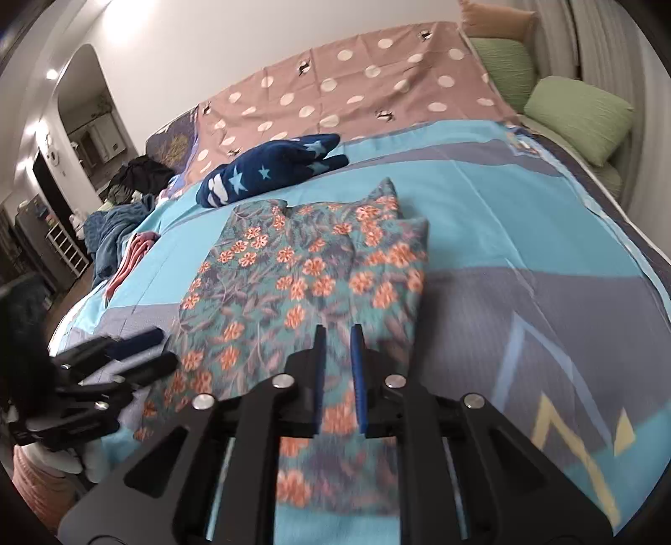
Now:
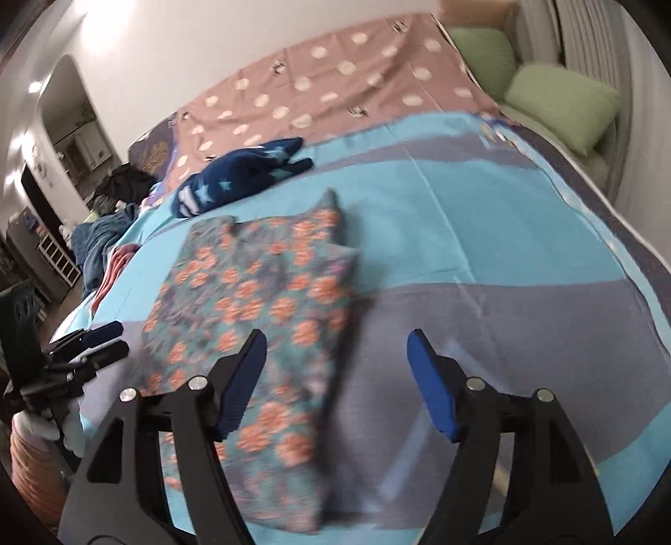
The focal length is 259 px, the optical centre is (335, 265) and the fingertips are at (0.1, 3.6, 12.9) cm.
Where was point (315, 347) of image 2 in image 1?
[396, 309]
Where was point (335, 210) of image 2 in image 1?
[395, 197]
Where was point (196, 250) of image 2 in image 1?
[242, 230]
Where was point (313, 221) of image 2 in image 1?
[375, 205]
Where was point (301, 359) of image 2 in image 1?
[381, 322]
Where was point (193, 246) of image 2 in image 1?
[238, 227]
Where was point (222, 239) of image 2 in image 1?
[274, 220]
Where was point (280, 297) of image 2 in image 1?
[355, 272]
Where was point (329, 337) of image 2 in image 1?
[410, 299]
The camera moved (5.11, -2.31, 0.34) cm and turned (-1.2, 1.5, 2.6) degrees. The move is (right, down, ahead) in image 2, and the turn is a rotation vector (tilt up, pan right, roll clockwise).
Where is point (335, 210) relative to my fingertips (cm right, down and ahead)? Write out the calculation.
In image 1: (395, 197)
Lens distortion: small
Without the rotation = (395, 197) rotated by (1.2, -1.5, -2.6) degrees = (385, 189)
Shift in x = 385 - 335 = 50 px
Pixels from centre = 385 - 335 = 50 px
Depth = (focal length × move right - pixels from centre × move ahead) / shift = (259 × 5.11 - 50 × 0.34) / 50 = (1323.49 - 17) / 50 = 1306.49 / 50 = 26.1 cm
Right of the camera = (x - centre x) × depth / focal length = (335 - 335) × 26.1 / 259 = 0.0 cm
Down from the camera = (y - centre y) × depth / focal length = (210 - 265) × 26.1 / 259 = -5.5 cm
From the fingertips = (right, down, depth) - fingertips = (0.0, -5.5, 26.1) - (0.1, 3.6, 12.9) = (-0.1, -9.1, 13.2) cm
Between the fingers? no
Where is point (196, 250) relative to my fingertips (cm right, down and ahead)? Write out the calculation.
In image 1: (242, 230)
Lens distortion: too large to triangulate
Estimated depth ≈ 28.5 cm
Right of the camera ≈ -17.3 cm
Down from the camera ≈ -1.9 cm
From the fingertips = (right, down, depth) - fingertips = (-17.3, -1.9, 28.5) - (0.1, 3.6, 12.9) = (-17.4, -5.5, 15.6) cm
Between the fingers? no
